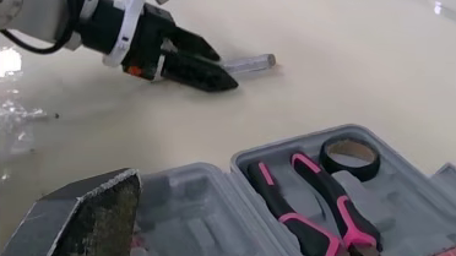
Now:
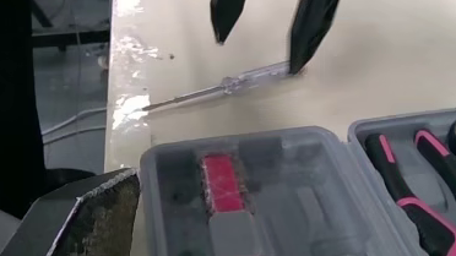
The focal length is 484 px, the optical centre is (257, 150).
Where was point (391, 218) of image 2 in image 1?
[274, 233]
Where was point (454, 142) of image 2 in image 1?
[325, 160]
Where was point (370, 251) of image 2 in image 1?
out of view
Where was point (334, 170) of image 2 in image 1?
[219, 199]
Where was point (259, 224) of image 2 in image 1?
out of view
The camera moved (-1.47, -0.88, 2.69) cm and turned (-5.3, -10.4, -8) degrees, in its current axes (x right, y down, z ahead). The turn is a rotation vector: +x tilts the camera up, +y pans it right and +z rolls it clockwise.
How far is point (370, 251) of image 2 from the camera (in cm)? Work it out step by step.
In image 1: out of view, so can't triangulate
Estimated depth ≈ 23.7 cm
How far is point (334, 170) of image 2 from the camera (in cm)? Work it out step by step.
In image 1: (219, 199)
Lens distortion: small
With the camera's turn undone = (219, 199) rotated by (5.3, 10.4, 8) degrees = (304, 155)
Shift in x = 304 − 334 = -30 px
Pixels from centre = 304 − 257 = 47 px
Depth = (focal length × move right − pixels from centre × move ahead) ÷ shift = (484 × (-1.47) − 47 × 2.69) ÷ (-30) = (-711.48 − 126.43) ÷ (-30) = -837.91 ÷ (-30) = 27.9 cm
